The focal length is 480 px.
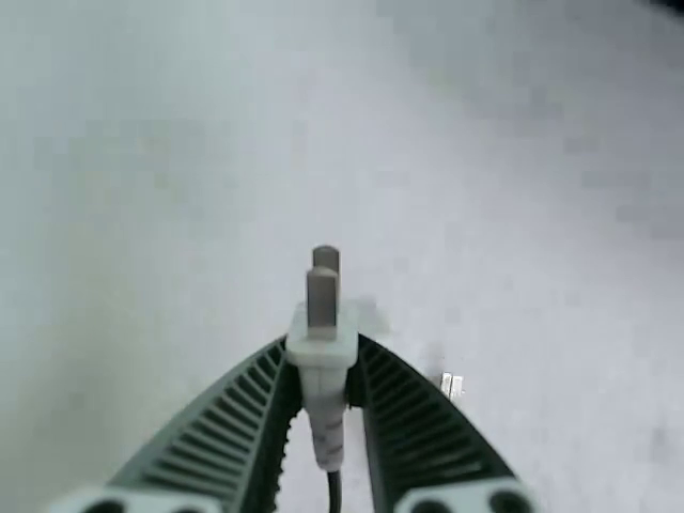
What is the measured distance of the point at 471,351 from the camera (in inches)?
10.45

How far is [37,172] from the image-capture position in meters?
0.271

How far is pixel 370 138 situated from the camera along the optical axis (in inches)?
10.80

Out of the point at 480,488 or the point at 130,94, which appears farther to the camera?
the point at 130,94

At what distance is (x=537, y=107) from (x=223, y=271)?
198mm

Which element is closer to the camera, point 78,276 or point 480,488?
point 480,488

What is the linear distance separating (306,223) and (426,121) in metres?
0.090

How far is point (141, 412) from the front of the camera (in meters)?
0.263

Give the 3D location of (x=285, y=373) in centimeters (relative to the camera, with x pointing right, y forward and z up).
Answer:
(-1.1, 11.4, -2.9)

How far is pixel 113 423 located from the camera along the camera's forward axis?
0.263m

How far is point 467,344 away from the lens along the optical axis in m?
0.266

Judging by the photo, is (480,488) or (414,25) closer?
(480,488)

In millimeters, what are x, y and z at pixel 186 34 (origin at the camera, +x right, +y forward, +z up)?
(-84, 280, 125)

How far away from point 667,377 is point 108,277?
31.1 cm

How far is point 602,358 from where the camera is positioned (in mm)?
265

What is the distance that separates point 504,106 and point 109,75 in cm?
22.4

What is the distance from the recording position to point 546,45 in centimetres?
27.8

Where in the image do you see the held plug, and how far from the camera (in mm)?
[322,332], 116 mm
